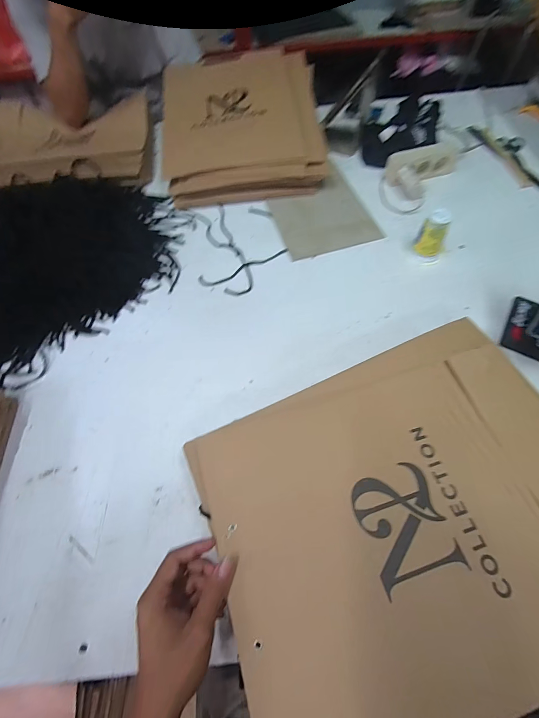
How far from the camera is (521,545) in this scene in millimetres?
343

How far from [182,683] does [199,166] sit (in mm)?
875

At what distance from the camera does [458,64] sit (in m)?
1.374

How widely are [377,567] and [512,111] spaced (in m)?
1.215

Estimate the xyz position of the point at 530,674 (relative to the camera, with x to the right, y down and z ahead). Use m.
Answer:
(0.238, 0.287, 0.288)

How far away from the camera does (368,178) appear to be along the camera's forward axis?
76.9cm

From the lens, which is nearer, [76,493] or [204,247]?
[76,493]

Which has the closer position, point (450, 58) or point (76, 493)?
point (76, 493)

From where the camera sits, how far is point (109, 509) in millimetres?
444

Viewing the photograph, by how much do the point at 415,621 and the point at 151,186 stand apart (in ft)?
3.142

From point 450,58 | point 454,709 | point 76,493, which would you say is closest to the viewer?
point 454,709

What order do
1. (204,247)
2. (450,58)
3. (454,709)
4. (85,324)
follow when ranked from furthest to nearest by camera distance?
1. (450,58)
2. (204,247)
3. (85,324)
4. (454,709)

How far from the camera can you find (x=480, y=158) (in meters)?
0.753

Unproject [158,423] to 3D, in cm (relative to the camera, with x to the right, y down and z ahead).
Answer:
(-17.6, 10.3, 50.2)

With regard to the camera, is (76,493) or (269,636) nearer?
(269,636)

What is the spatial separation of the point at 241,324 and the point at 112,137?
2.295 feet

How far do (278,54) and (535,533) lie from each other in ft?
3.868

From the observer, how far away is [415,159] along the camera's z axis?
0.707m

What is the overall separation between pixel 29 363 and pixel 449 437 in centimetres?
67.6

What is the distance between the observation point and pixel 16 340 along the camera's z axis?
0.564m

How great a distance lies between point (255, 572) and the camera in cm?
33.7

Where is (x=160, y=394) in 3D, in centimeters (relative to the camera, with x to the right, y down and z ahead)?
(-18.0, 5.9, 52.6)

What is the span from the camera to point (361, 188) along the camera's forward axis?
2.513 ft
